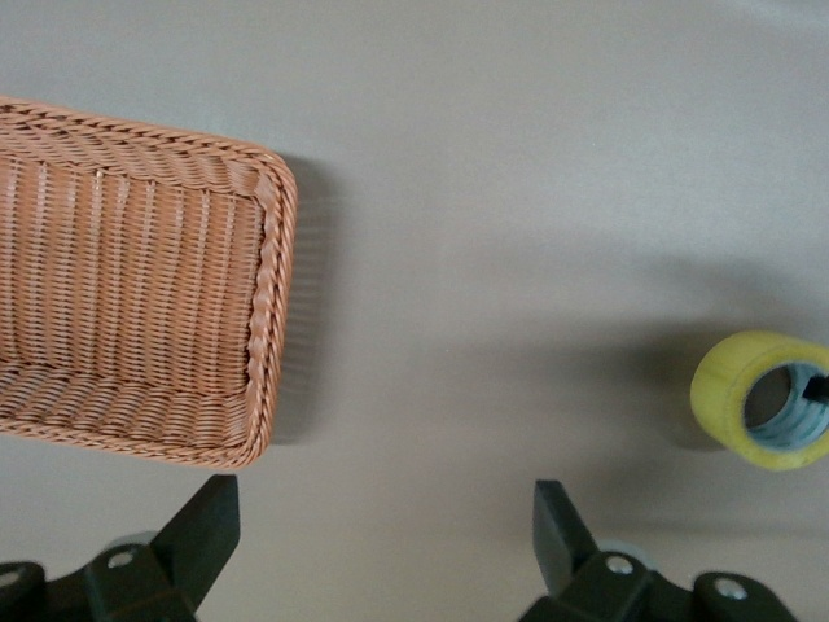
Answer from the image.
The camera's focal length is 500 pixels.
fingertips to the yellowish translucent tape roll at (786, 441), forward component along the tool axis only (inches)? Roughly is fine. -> 10
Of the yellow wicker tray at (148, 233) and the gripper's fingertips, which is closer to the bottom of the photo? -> the gripper's fingertips
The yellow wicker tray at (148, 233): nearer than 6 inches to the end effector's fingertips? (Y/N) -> N
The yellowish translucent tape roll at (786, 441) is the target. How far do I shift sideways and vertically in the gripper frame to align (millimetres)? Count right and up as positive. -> (321, -65)
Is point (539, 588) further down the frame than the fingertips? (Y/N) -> Y
